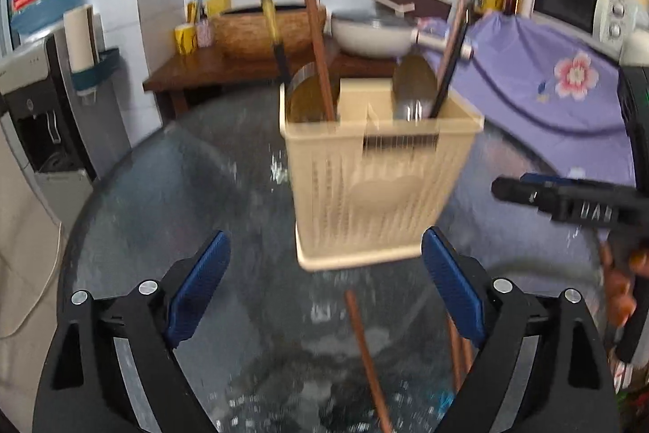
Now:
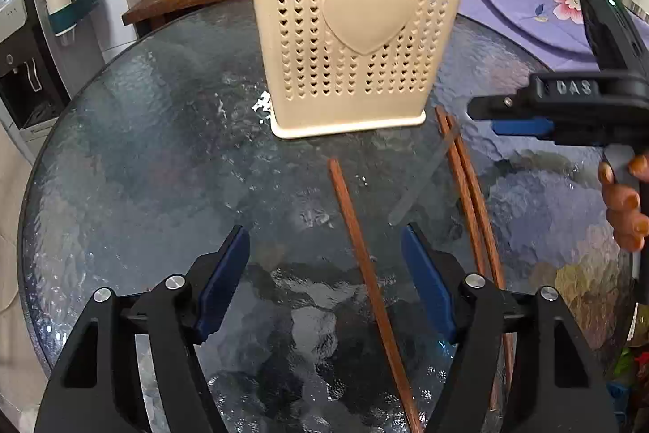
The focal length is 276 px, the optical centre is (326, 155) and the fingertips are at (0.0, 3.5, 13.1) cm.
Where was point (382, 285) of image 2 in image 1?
[379, 363]
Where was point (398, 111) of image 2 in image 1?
[404, 243]
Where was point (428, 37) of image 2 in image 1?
[432, 197]
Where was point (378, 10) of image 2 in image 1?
[393, 192]
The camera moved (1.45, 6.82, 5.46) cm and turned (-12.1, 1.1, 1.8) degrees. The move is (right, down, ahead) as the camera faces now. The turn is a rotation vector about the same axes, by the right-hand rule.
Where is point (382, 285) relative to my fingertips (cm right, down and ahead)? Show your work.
Match in image 1: (379, 363)
Lens distortion: too large to triangulate
Depth: about 14.4 cm
Right of the camera: about 3.2 cm
Down from the camera: about 7.5 cm
From the fingertips = (right, down, depth) - fingertips = (3.2, 7.5, 14.4) - (0.0, 3.5, 13.1) = (3.2, 4.0, 1.3) cm
Between the fingers? no
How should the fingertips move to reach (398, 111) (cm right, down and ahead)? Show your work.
Match in image 1: (404, 243)
Lens distortion: too large to triangulate
Depth: about 21.9 cm
Right of the camera: about 5.9 cm
Down from the camera: about -3.6 cm
From the fingertips = (right, down, depth) - fingertips = (5.9, -3.6, 21.9) - (0.0, 3.5, 13.1) = (5.9, -7.1, 8.8) cm
Between the fingers? no
